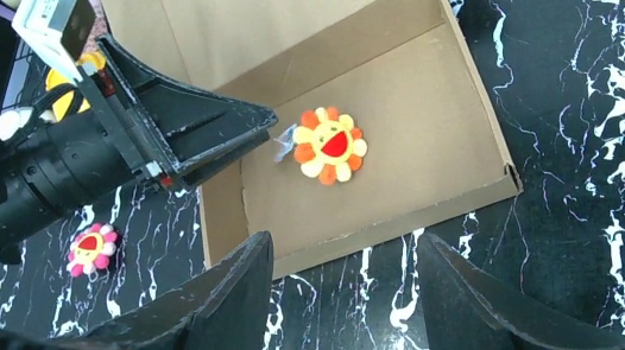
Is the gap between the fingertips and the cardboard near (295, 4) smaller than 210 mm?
Nope.
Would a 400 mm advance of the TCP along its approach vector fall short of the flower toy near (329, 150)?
Nope.
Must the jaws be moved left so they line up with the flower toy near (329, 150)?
Yep.
